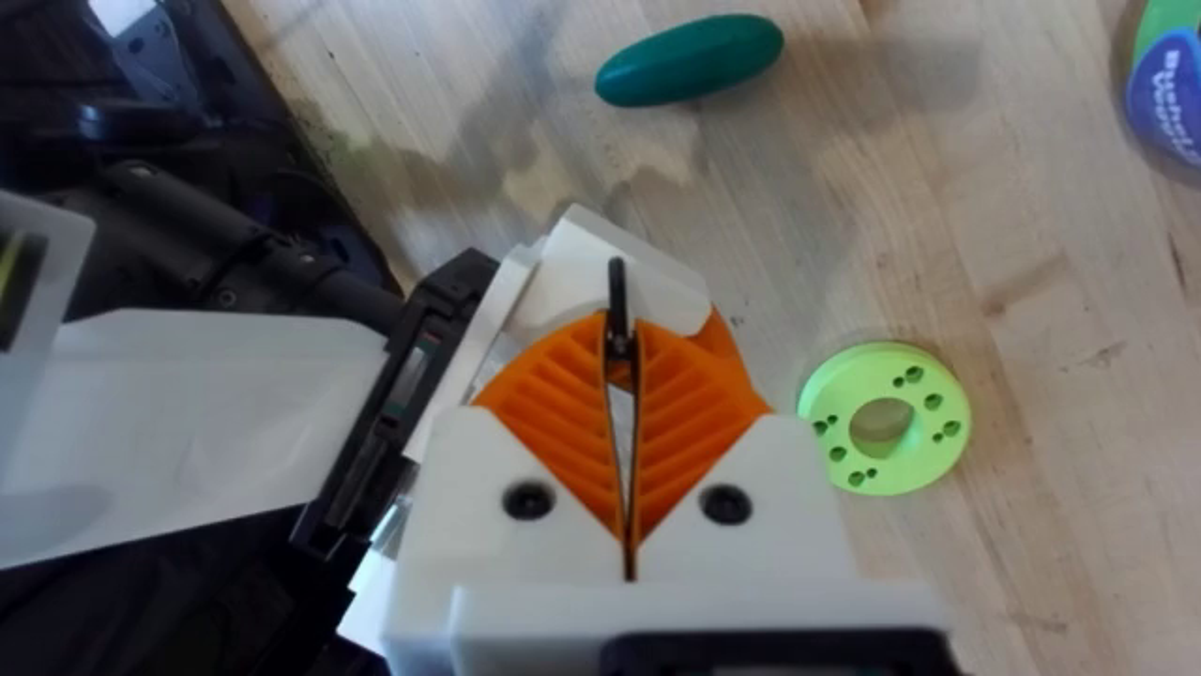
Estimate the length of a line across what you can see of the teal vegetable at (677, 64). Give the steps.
Actual size ≈ 8.8 cm
Edge pixels: (594, 88), (780, 35)
Apparent size = sqrt((780 - 594)^2 + (88 - 35)^2) = 193 px
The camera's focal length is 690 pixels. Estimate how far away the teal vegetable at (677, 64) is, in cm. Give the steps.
Distance from the camera = focal length * actual size / apparent size = 690 * 8.8 / 193 = 31.5 cm
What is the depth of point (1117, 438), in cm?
36.9
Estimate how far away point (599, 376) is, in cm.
15.8
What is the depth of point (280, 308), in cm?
21.0
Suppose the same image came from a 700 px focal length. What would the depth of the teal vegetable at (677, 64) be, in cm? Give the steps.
Distance from the camera = focal length * actual size / apparent size = 700 * 8.8 / 193 = 31.9 cm
